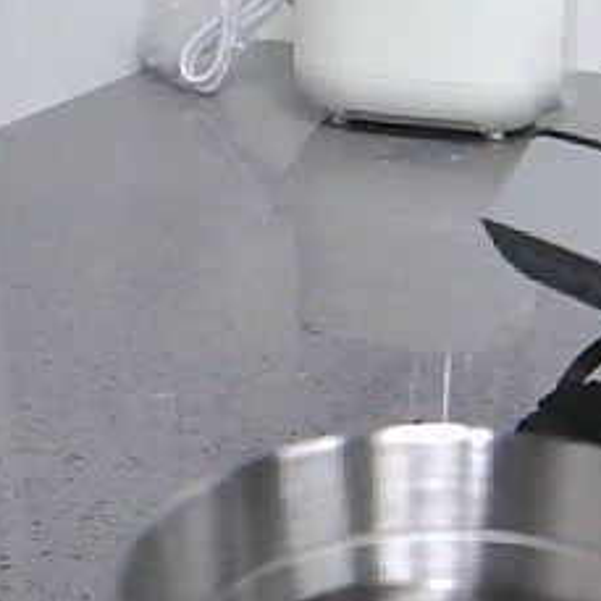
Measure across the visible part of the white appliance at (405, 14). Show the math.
Real size ≈ 20.7 cm
Endpoints: (295, 14), (576, 14)
Apparent size = 576 − 295 = 281 px
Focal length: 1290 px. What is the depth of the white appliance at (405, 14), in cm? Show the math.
Distance = focal length × real size / apparent size = 1290 × 20.7 / 281 = 95.0 cm
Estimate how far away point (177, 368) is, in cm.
54.3
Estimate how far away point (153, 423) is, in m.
0.49
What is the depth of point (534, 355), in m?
0.58
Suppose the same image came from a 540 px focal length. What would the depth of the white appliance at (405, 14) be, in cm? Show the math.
Distance = focal length × real size / apparent size = 540 × 20.7 / 281 = 39.8 cm
